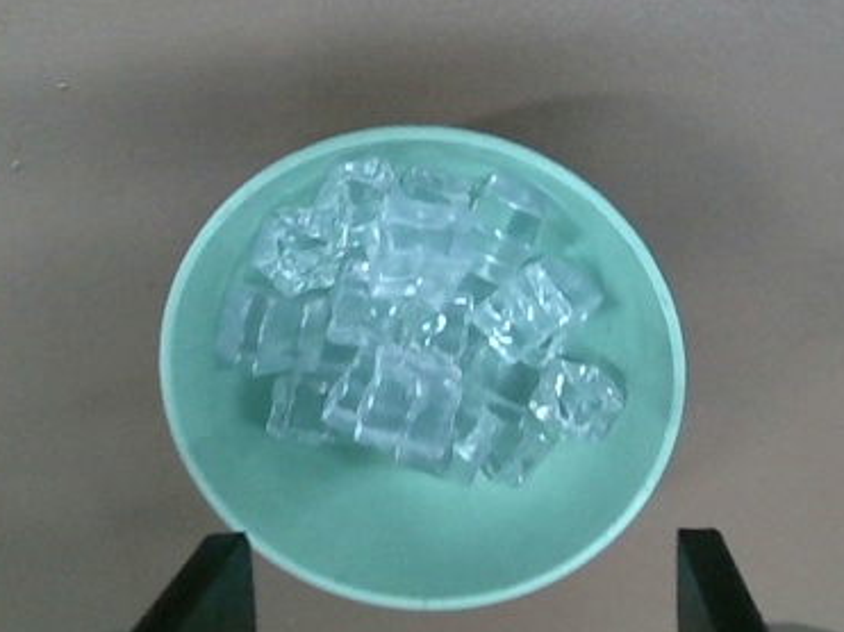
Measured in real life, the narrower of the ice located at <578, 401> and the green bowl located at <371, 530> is the ice.
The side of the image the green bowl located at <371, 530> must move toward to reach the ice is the right.
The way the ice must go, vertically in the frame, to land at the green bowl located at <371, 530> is down.
